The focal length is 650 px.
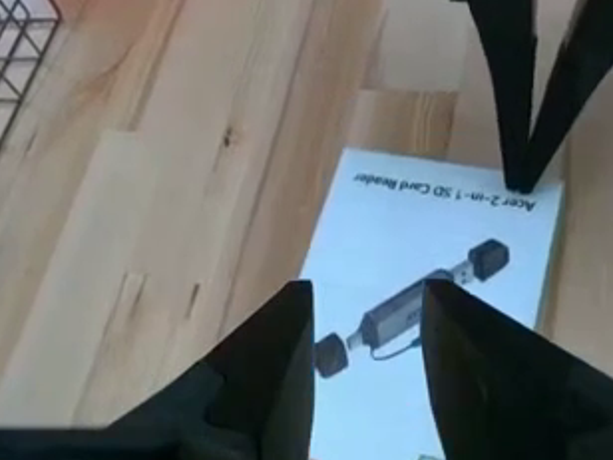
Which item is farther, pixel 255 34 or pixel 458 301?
pixel 255 34

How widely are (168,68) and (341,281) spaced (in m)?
0.16

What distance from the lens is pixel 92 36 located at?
0.36m

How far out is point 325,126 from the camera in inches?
11.10

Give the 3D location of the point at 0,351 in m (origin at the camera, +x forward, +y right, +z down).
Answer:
(0.293, -0.137, 0.054)

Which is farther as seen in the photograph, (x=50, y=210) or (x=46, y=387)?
(x=50, y=210)

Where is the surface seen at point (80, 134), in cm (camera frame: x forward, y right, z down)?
(33.2, -11.6, -4.9)

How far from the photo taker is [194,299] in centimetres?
27.0

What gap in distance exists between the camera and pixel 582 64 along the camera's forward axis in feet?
0.66

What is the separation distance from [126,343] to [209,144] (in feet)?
0.32

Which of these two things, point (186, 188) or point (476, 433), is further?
point (186, 188)

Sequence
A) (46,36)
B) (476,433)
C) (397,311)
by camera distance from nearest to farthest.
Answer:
(476,433) < (397,311) < (46,36)

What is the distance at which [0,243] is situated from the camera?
320mm

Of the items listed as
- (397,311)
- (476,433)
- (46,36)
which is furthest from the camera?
(46,36)

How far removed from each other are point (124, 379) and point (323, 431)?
90 mm

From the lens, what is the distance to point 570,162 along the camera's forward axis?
238 millimetres

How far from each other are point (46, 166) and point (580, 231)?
254mm

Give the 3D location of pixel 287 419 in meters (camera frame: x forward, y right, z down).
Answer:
(0.072, -0.002, 0.021)

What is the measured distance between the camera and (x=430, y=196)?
237mm

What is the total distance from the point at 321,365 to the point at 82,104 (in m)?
0.20

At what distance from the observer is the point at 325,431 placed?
0.738 feet

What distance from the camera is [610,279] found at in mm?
218

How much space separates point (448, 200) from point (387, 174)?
0.088 feet
